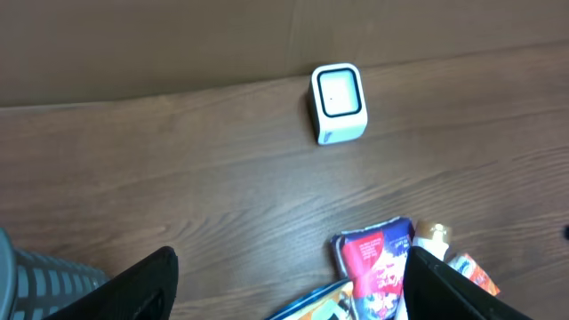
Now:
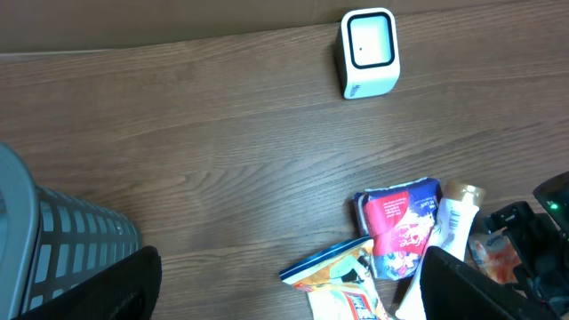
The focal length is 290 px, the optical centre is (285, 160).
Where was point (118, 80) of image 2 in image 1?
[100, 133]
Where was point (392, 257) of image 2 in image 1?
[371, 299]
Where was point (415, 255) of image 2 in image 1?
[394, 295]
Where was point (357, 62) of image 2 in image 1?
[328, 112]
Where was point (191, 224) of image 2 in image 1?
hidden
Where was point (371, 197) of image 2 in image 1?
[347, 240]
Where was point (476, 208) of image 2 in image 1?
[446, 245]
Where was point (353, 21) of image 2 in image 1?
[322, 76]
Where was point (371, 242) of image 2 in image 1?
[350, 284]
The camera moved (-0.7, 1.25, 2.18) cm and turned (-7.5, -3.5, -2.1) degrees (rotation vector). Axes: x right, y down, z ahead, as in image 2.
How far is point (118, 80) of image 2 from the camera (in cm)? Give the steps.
In image 1: (100, 133)
Lens distortion: small
Without the rotation = (100, 133) rotated by (7.5, 3.5, 2.1) degrees = (122, 89)
Disparity in y = 89 - 80 = 9 px, too small to triangulate
Depth by eye ≈ 51.6 cm
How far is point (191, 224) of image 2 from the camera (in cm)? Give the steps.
In image 1: hidden, so can't triangulate
Depth by eye ≈ 46.1 cm
